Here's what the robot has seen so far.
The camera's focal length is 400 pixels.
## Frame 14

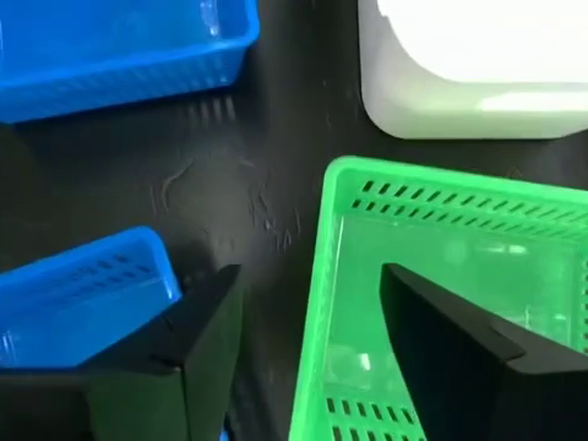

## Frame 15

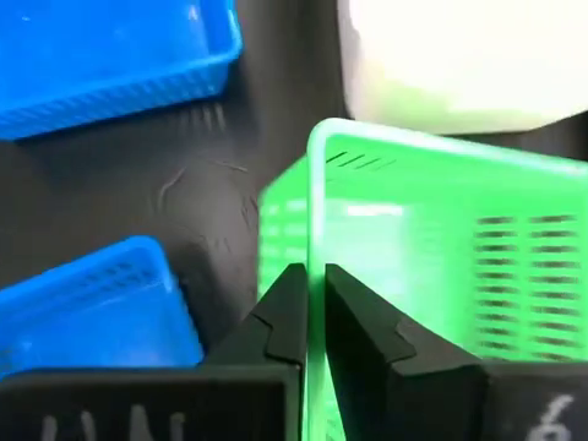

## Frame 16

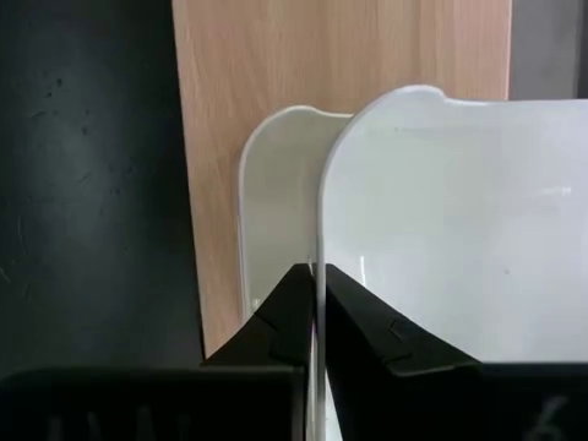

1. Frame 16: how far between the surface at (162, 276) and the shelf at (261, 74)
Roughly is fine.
5 in
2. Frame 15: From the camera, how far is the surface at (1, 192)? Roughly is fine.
8 in
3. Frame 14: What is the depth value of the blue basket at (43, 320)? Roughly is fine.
8 in
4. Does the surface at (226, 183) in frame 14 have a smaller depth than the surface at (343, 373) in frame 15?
Nope
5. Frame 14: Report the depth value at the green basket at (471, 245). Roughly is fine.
8 in
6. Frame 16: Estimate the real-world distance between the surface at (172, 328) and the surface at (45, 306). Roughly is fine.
3 in
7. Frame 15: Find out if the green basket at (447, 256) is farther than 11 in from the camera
Nope
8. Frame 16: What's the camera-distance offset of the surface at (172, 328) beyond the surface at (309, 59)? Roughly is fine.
2 in
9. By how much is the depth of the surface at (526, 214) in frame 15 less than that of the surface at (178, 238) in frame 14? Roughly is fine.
1 in
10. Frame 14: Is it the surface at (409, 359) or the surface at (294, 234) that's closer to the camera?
The surface at (409, 359)
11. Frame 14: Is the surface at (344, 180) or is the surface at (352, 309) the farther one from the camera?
The surface at (352, 309)
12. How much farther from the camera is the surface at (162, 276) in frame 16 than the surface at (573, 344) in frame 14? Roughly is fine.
2 in
